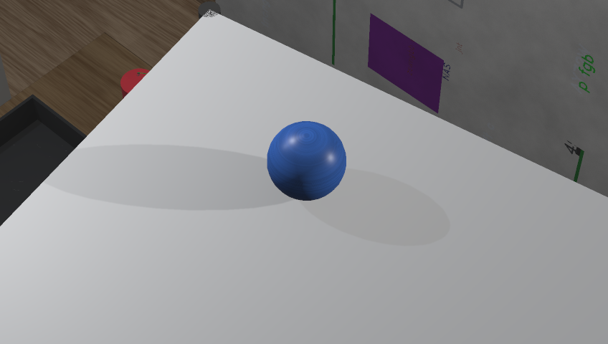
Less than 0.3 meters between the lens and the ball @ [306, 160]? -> no
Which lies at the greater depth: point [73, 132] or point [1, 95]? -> point [1, 95]
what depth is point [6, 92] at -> 1.88 meters
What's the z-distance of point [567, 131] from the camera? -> 1.35 meters
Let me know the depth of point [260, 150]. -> 0.73 meters
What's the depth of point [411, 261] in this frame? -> 0.69 meters
